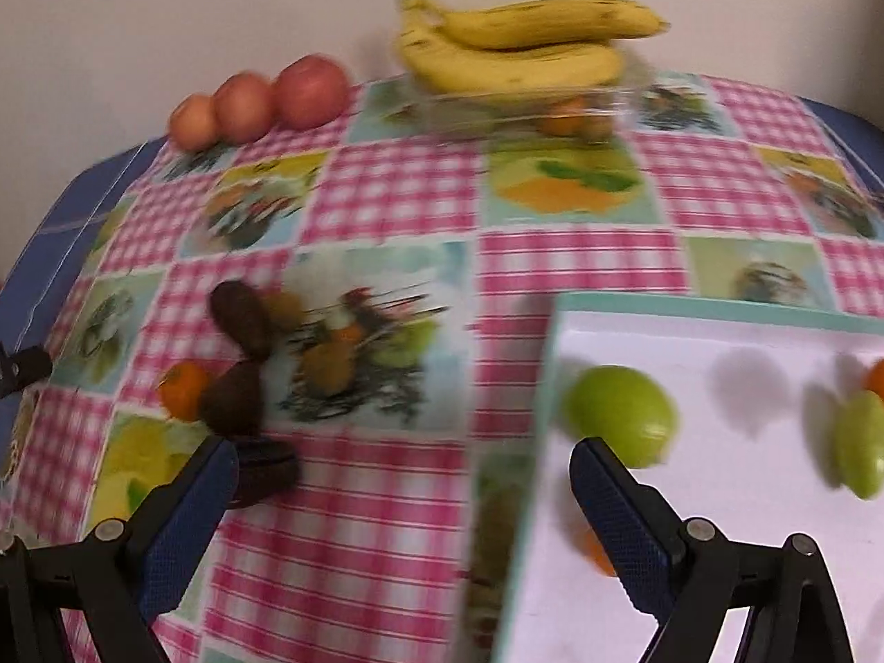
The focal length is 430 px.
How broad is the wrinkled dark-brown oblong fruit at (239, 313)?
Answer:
From the image, the width of the wrinkled dark-brown oblong fruit at (239, 313) is estimated at 3 cm.
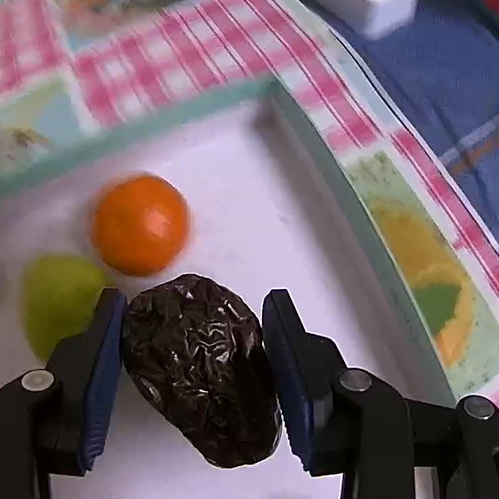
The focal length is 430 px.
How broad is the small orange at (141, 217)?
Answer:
From the image, the width of the small orange at (141, 217) is estimated at 4 cm.
